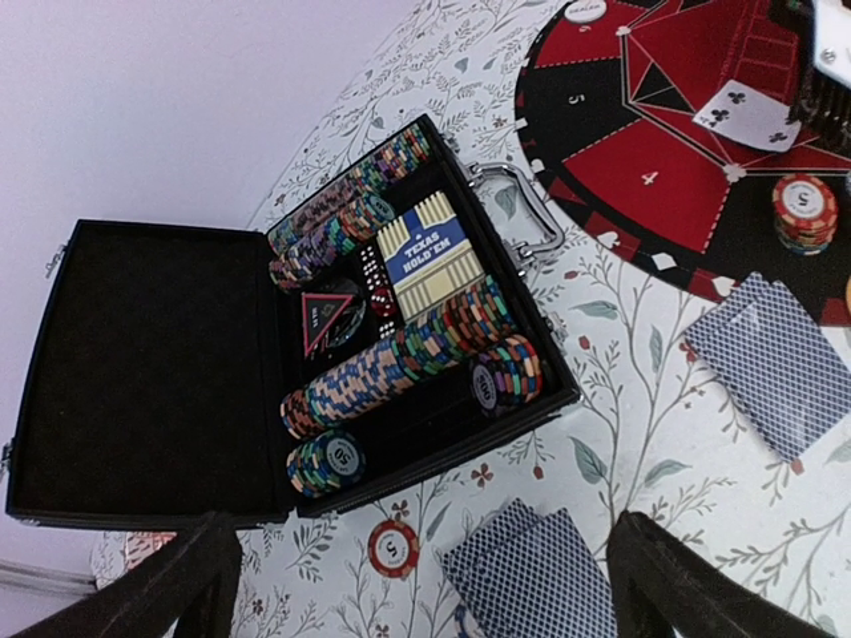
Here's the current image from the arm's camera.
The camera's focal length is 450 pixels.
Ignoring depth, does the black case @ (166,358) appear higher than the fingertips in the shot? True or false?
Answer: true
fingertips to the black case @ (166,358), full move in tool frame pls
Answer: left by 8.2 in / down by 3.4 in / forward by 8.5 in
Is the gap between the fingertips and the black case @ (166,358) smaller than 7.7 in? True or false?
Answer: false
